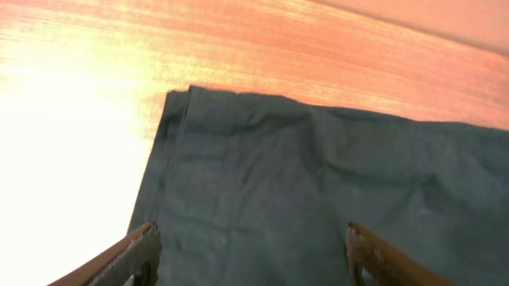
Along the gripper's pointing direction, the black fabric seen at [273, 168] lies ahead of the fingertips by 17.4 centimetres.
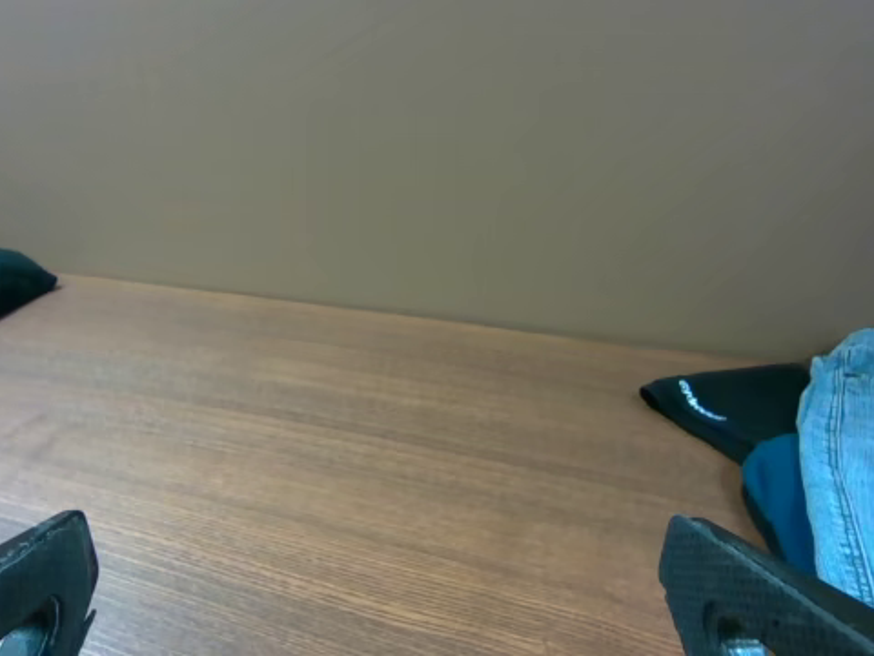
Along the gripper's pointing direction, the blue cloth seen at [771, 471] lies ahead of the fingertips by 23.7 centimetres.
